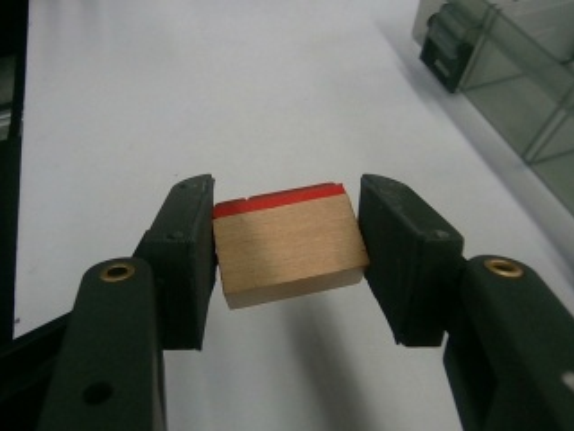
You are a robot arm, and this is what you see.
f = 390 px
Operator: How long would a straight line from the small wooden block at column 289, row 250 to the spot at pixel column 47, row 130 be in centimetres?
Robot: 16.0
Operator: How much distance separates the camera from the small wooden block at column 289, row 250 in centimetres?
Robot: 8.8
Operator: camera to the spot at pixel column 119, row 286 longer than camera to the spot at pixel column 108, row 96? Yes or no?
Robot: No.
Operator: Please tell me whether the spot at pixel column 255, row 361 or the spot at pixel column 295, row 47 is farther from the camera.
Robot: spot at pixel column 295, row 47
